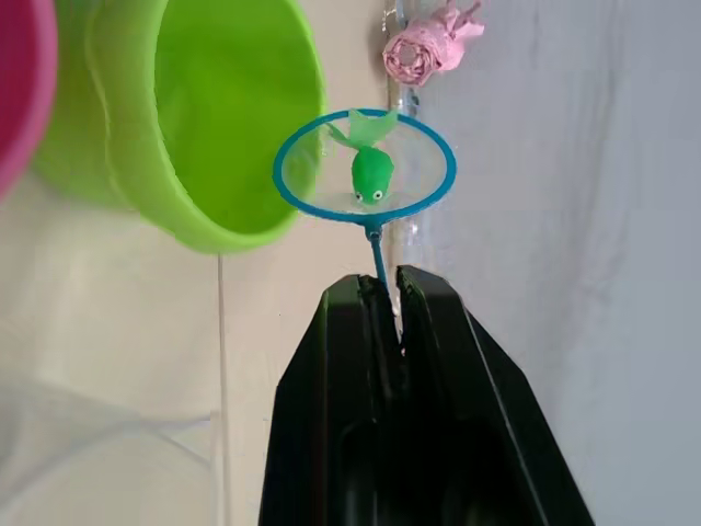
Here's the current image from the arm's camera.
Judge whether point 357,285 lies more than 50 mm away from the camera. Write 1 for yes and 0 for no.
1
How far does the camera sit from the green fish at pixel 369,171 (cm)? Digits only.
17.5
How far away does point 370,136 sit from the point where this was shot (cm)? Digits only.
18.3
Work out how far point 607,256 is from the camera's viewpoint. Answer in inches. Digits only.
22.4
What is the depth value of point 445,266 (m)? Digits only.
0.662
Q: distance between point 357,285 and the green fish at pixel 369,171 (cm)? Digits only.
10.1
